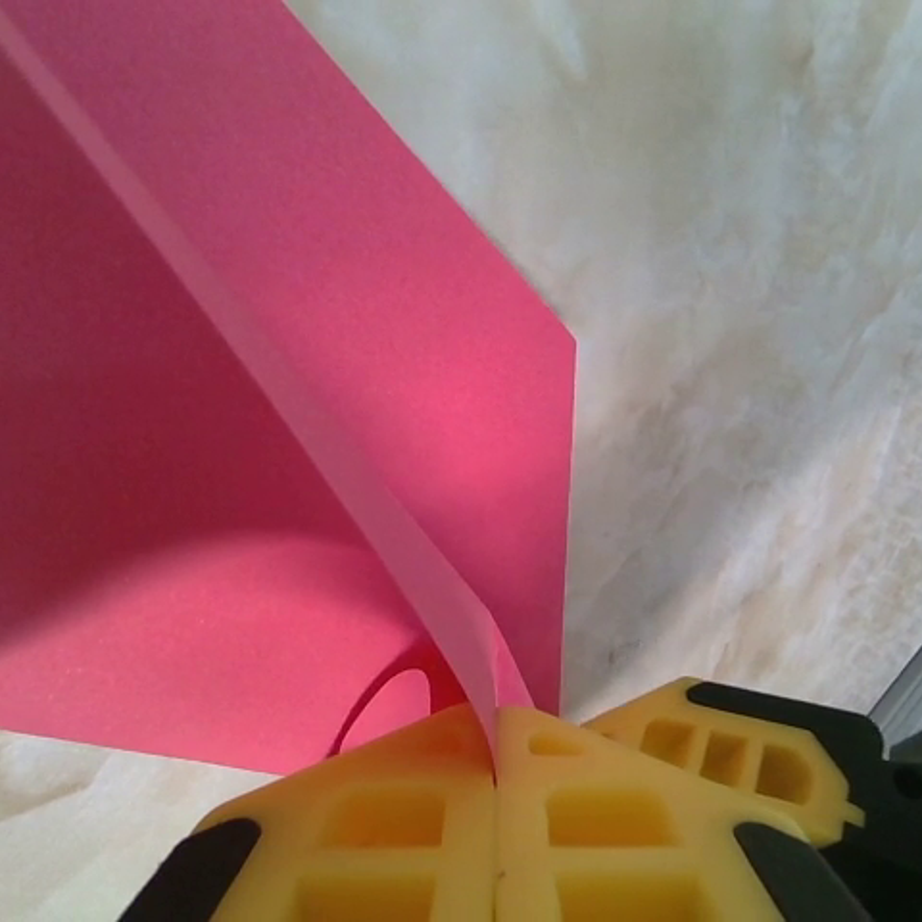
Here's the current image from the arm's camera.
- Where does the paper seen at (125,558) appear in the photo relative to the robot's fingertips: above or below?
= above
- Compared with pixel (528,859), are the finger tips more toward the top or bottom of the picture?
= top
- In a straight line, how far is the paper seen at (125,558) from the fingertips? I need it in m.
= 0.053
